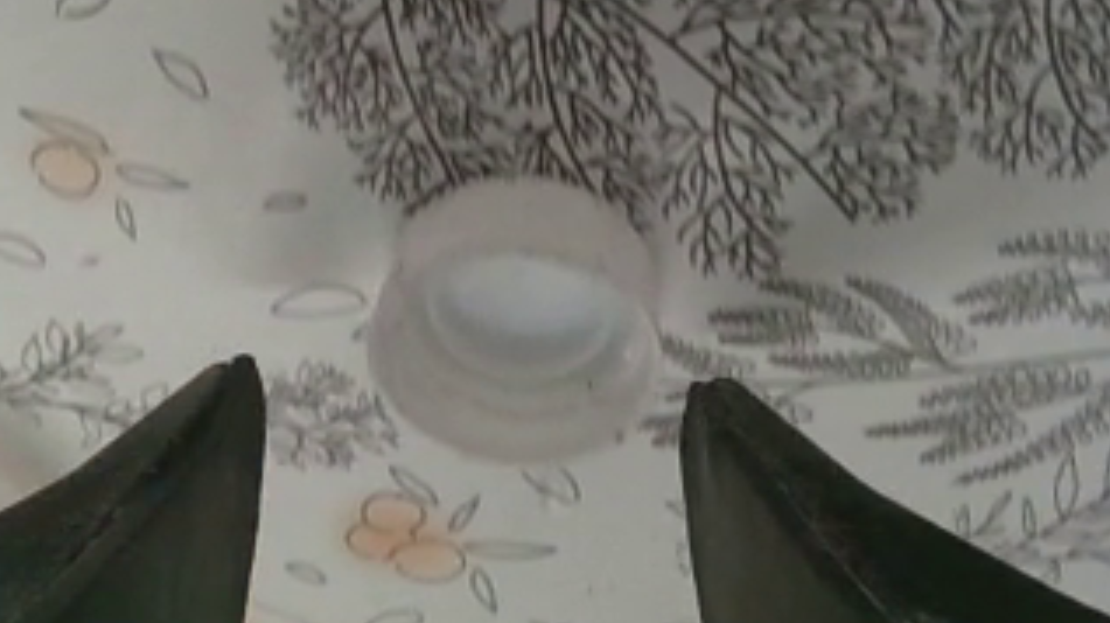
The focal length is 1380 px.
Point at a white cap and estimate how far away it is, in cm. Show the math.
Location: (516, 323)
Edge pixels: (372, 320), (653, 320)
Apparent size = 653 - 372 = 281 px
Physical size ≈ 3.1 cm
Distance from the camera = focal length * physical size / apparent size = 1380 * 3.1 / 281 = 15.2 cm
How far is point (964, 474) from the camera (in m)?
0.17
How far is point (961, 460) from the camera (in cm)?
16.6
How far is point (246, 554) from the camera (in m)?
0.14
